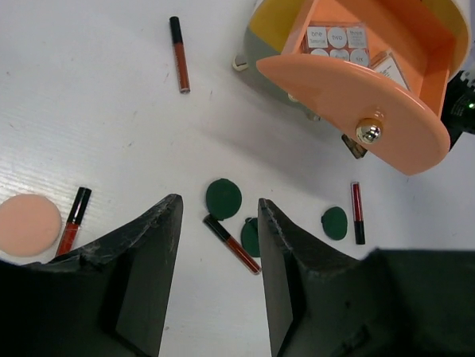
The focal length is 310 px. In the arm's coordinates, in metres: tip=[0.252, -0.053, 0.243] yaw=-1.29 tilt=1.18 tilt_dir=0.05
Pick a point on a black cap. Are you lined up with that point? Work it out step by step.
Black cap: pixel (175, 21)
Spot straight below the gripper: (121, 225)
Error right in the image ~ 0.040 m
Error up in the image ~ 0.266 m
Image right, in the arm's axes = (cos(yaw), sin(yaw)) = (cos(-1.29), sin(-1.29)) = (0.277, -0.961)
Image up, in the arm's axes = (-sin(yaw), cos(yaw)) = (0.961, 0.277)
Move = error right * image right + error up * image up = 0.040 * (0.277, -0.961) + 0.266 * (0.961, 0.277) = (0.267, 0.035) m
New position = tip + move = (0.252, -0.053) + (0.267, 0.035) = (0.519, -0.018) m
Length of the move = sqrt(0.267**2 + 0.035**2) = 0.269 m
Lined up (within 0.02 m)? 0.269 >= 0.02, so no
